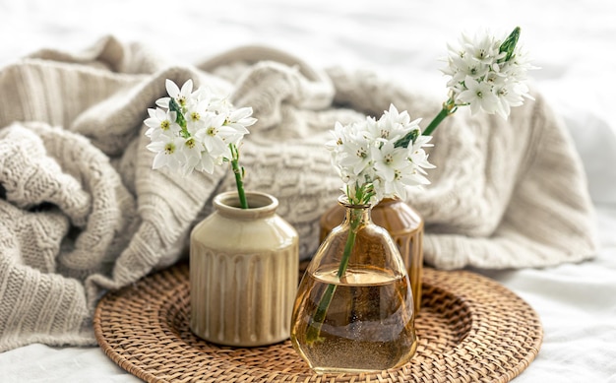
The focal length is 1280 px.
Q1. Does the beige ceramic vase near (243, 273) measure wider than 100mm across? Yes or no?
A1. No

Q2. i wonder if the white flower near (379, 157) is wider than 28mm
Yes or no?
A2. Yes

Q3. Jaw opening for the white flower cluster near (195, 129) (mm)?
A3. 74

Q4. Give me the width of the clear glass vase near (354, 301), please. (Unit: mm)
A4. 82

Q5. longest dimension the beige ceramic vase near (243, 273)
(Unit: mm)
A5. 116

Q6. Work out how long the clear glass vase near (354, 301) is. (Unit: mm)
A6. 116

